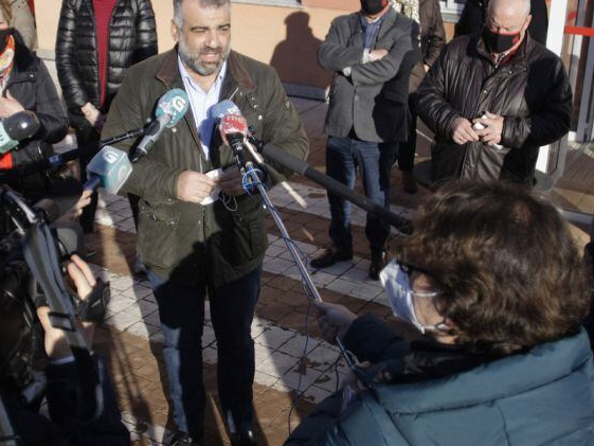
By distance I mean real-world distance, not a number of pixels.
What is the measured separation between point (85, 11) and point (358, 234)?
2572 millimetres

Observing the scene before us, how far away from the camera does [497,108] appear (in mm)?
4462

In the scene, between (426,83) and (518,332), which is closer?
(518,332)

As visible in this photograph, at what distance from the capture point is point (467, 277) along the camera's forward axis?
1.67 m

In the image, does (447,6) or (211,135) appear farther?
(447,6)

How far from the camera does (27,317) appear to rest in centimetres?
174

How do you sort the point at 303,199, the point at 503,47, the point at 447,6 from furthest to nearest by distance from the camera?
1. the point at 447,6
2. the point at 303,199
3. the point at 503,47

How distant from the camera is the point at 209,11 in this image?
3207 mm

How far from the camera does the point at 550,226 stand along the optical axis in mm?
1720

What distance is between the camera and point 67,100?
17.9 ft

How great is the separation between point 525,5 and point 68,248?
10.2 ft

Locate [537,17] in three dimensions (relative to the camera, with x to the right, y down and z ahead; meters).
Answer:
(1.86, -1.59, 6.43)

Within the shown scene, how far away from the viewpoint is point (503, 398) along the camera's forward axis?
1568 millimetres

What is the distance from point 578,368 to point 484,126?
2.83 metres

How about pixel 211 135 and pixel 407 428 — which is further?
pixel 211 135

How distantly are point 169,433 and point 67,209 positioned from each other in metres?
1.52

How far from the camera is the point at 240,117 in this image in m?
2.93

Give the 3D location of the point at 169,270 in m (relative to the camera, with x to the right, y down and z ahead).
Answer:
(-0.53, 0.20, 3.36)

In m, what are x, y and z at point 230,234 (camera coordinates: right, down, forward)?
(-0.28, 0.05, 3.35)

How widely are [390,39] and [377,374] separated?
160 inches

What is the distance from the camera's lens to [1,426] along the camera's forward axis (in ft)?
4.72

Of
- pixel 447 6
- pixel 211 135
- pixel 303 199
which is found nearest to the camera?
pixel 211 135

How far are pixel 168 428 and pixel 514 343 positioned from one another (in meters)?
2.63
